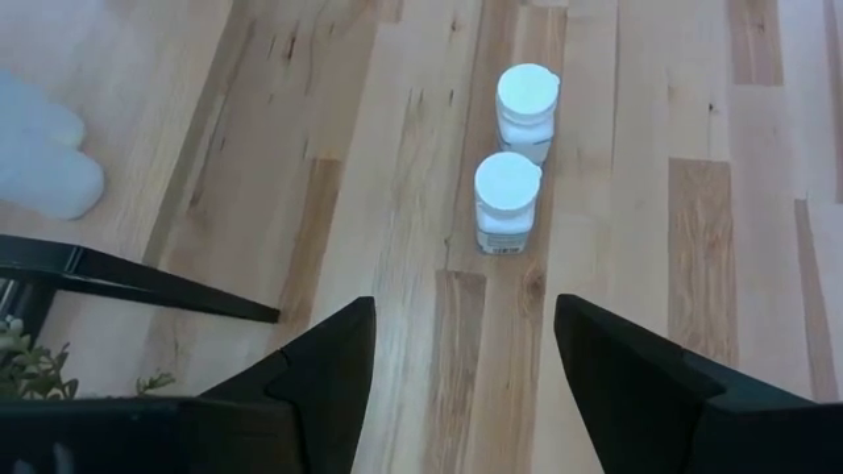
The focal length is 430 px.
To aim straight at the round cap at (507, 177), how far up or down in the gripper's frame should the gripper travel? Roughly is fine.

up 5 mm

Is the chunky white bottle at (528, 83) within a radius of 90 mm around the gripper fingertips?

no

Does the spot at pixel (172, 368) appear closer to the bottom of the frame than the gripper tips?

yes

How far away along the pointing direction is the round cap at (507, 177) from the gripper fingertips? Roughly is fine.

155 mm

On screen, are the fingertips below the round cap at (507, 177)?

yes

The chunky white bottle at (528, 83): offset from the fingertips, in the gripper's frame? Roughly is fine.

right 56 mm, up 58 mm and forward 198 mm

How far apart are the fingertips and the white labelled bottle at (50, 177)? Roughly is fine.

192 mm

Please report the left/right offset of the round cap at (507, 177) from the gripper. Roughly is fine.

right 38 mm

